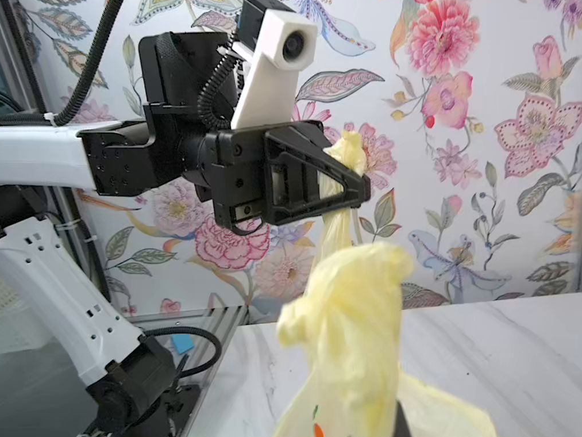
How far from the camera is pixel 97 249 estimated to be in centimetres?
92.0

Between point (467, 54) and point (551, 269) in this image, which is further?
point (551, 269)

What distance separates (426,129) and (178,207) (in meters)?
0.514

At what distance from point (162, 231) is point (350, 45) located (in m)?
0.516

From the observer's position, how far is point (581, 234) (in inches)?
27.06

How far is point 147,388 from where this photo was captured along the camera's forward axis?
0.550 m

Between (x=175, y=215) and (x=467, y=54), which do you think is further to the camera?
(x=175, y=215)

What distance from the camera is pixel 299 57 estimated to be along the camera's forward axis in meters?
0.269

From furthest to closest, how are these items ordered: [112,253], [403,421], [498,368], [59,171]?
[112,253] > [498,368] > [59,171] > [403,421]

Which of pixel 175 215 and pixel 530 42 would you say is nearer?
pixel 530 42

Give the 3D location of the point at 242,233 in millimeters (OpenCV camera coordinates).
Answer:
(-31, 9, 299)

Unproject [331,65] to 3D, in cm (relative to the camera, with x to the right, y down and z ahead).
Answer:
(7.8, -25.5, 68.2)

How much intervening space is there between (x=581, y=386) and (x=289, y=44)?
0.586 meters

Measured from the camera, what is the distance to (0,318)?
883 mm

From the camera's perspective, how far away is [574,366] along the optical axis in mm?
519

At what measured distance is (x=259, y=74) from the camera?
0.269 metres

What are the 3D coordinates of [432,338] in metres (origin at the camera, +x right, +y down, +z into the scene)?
(0.256, 0.201, 0.656)

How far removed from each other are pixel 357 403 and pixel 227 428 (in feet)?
1.955

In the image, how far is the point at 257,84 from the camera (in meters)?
0.274

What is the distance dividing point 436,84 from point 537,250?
392 millimetres

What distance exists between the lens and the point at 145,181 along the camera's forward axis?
1.162 ft

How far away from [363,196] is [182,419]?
0.534m

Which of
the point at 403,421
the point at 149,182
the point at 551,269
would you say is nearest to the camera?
the point at 403,421
